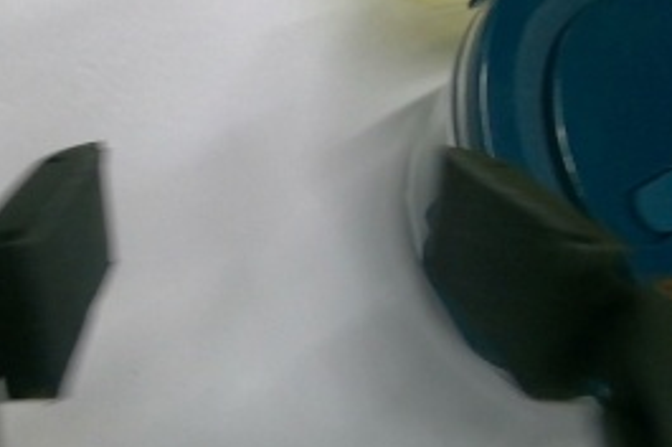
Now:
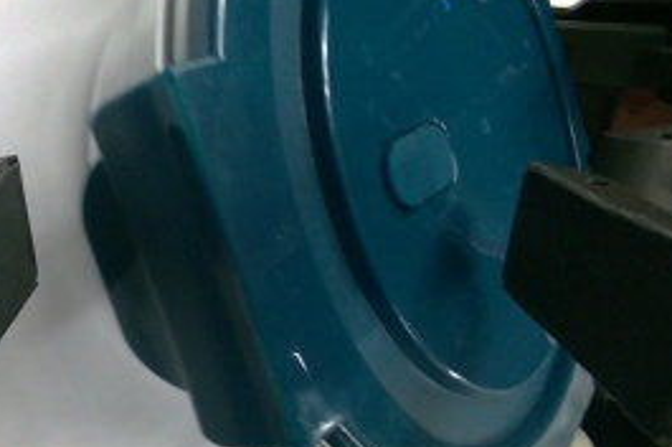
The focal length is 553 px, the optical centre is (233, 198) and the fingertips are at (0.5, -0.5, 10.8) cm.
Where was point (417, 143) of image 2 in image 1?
[662, 186]
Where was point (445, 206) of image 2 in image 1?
out of view
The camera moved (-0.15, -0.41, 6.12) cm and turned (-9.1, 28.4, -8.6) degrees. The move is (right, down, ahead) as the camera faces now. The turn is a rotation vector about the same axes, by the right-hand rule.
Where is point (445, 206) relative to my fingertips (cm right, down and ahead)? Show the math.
Same point in image 1: out of view, so can't triangulate
Depth by eye ≈ 9.7 cm
Right of the camera = (x − centre x) × depth ÷ focal length = (445 − 233) × 9.7 ÷ 553 = 3.7 cm
Down from the camera = (y − centre y) × depth ÷ focal length = (206 − 198) × 9.7 ÷ 553 = 0.1 cm
From the fingertips = (right, down, depth) − fingertips = (3.7, 0.1, 9.7) − (0.5, -0.5, 10.8) = (3.2, 0.6, -1.1) cm
If I closed now, would that point be between the fingertips? maybe
